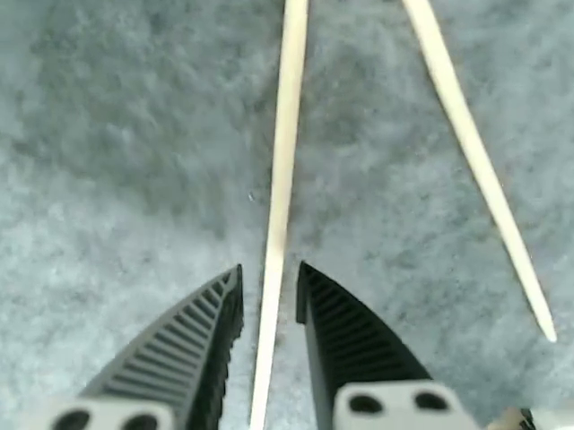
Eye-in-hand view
pixel x=283, y=176 camera depth: 11.2 cm.
pixel x=262, y=47 camera depth: 9.3 cm.
pixel x=283, y=355 camera depth: 16.1 cm.
pixel x=78, y=308 camera depth: 13.4 cm.
pixel x=540, y=292 camera depth: 16.2 cm.
pixel x=265, y=124 camera depth: 10.3 cm.
distance from camera to pixel x=417, y=136: 10.9 cm.
Euclidean distance pixel x=540, y=292 to pixel x=283, y=176: 12.1 cm.
